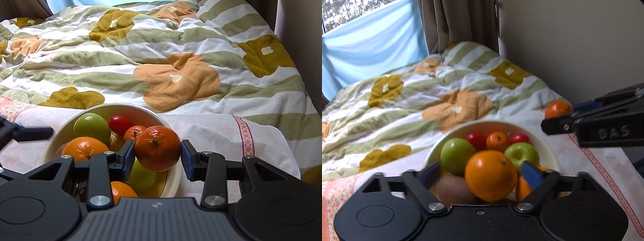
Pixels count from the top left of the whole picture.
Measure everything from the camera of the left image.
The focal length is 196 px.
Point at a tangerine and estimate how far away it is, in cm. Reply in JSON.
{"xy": [158, 147], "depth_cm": 12.5}
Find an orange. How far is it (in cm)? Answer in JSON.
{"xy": [85, 148], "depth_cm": 20.4}
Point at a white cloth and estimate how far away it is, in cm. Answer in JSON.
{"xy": [216, 130], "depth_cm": 28.1}
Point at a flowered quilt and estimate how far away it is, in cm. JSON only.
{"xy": [127, 60], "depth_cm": 73.6}
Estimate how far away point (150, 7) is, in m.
1.060
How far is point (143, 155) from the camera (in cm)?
12.7
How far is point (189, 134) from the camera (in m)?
0.286
